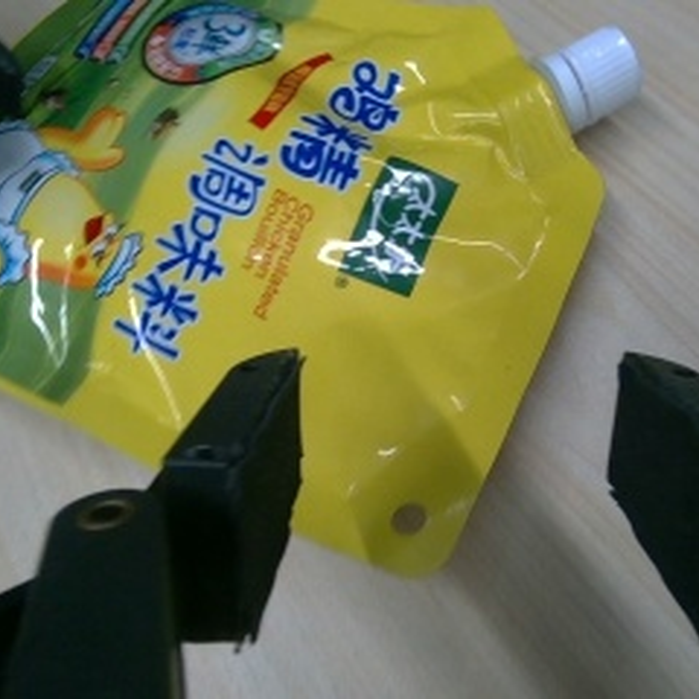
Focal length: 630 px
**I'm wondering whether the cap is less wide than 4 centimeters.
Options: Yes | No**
Yes

